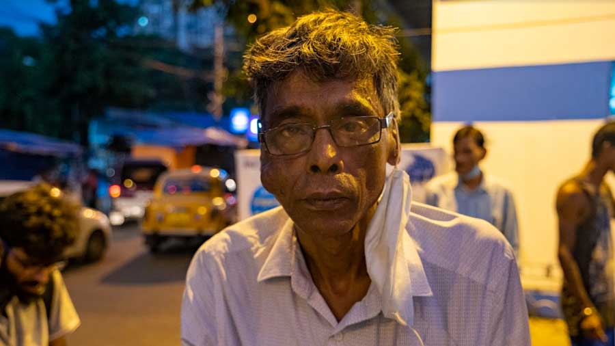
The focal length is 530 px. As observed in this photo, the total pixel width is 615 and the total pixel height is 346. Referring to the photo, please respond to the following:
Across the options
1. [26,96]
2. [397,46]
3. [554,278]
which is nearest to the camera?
[397,46]

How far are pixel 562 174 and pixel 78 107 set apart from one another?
20953mm

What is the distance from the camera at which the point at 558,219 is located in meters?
3.18

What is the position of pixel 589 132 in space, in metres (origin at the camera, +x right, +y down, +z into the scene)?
(2.70, -0.39, 5.04)

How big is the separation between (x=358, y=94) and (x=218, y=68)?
21.3 m

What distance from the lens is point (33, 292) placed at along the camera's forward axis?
221cm

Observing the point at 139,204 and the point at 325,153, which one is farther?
the point at 139,204

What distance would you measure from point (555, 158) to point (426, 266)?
15.0ft

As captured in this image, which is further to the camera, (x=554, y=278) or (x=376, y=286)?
(x=554, y=278)

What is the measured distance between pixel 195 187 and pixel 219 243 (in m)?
9.21

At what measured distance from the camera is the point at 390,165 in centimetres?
145

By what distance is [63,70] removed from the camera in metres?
20.7

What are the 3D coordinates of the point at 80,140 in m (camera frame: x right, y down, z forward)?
(-9.78, -1.40, 22.77)

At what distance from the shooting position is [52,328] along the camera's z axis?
2355mm

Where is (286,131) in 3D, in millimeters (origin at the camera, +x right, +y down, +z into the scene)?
(-51, -101, 1284)

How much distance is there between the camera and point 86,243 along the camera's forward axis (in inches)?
363

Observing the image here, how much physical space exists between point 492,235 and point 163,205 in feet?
30.7

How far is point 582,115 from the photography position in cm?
504

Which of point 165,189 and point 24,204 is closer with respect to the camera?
point 24,204

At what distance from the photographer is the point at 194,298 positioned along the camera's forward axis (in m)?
1.45

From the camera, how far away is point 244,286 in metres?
1.43

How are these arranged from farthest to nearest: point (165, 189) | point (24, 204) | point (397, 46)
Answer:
point (165, 189), point (24, 204), point (397, 46)

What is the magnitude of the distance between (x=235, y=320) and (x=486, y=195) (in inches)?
110
